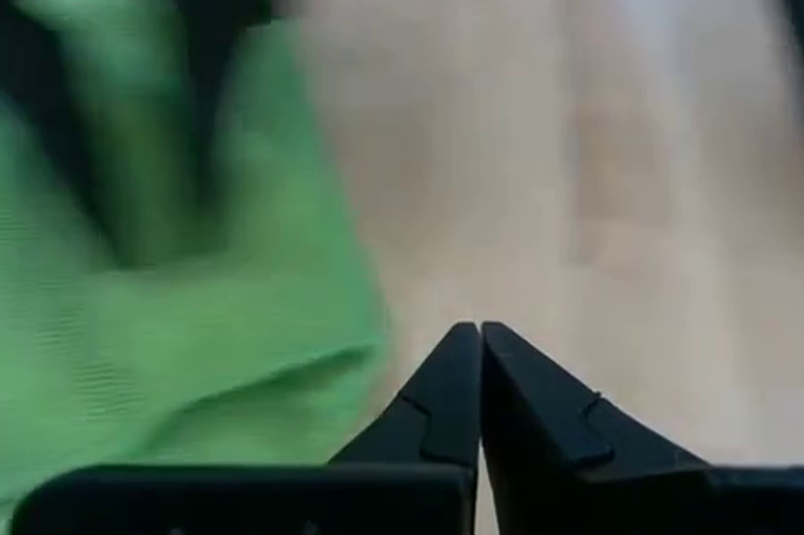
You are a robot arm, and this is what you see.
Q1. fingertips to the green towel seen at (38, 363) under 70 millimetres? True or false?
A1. false

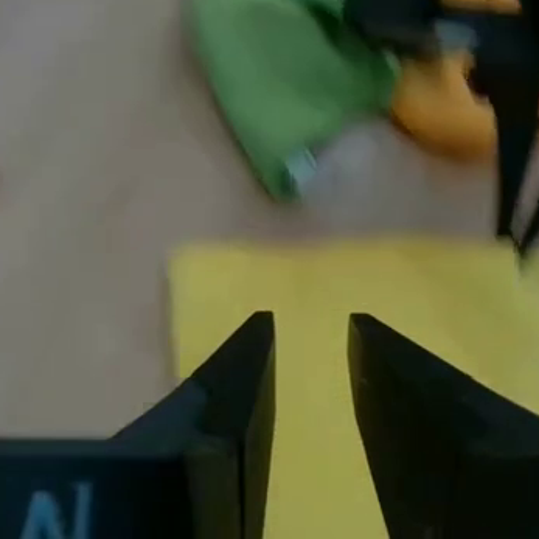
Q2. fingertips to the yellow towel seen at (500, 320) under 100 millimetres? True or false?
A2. false

